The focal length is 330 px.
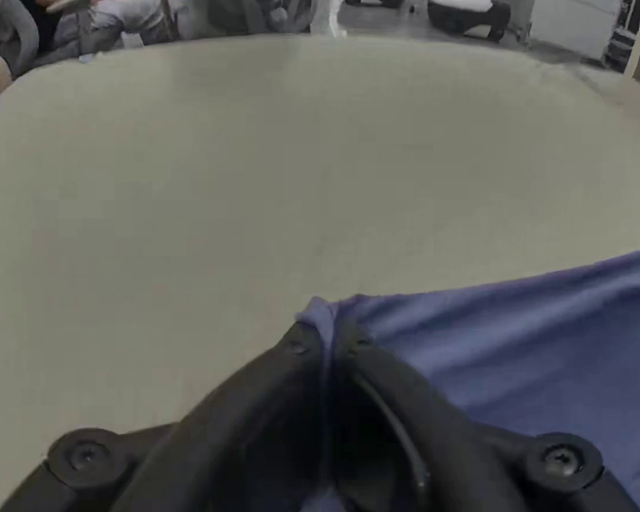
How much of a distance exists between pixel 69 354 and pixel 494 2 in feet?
10.265

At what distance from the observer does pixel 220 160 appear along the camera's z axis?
1.246ft

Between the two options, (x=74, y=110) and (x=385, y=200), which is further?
(x=74, y=110)

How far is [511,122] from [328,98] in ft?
1.003

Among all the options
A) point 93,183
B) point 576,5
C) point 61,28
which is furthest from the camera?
point 576,5

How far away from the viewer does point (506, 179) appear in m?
0.369

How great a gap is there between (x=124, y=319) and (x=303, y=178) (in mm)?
234

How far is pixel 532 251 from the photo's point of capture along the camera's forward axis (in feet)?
0.991

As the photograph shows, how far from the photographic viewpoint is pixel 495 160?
391 mm

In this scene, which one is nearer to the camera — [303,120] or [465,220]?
[465,220]

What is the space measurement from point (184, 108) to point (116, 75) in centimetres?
29.5

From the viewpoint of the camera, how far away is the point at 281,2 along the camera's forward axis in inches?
30.43

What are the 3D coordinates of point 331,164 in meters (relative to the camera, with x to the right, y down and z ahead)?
(0.013, -0.107, 0.378)

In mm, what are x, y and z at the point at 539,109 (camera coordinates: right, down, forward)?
(415, -252, 491)

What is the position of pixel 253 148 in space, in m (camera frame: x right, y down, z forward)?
(-0.084, -0.131, 0.394)

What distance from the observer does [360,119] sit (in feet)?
1.450

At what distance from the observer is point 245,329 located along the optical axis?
0.847 ft

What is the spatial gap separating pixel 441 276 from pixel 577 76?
840mm

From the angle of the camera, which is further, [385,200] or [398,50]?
[398,50]

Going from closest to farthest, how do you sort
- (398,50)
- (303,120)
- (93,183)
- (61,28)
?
(93,183), (303,120), (398,50), (61,28)

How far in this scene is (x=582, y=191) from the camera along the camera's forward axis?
35.7cm

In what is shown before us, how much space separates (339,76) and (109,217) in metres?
0.440

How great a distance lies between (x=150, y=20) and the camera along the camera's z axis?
99.2 cm
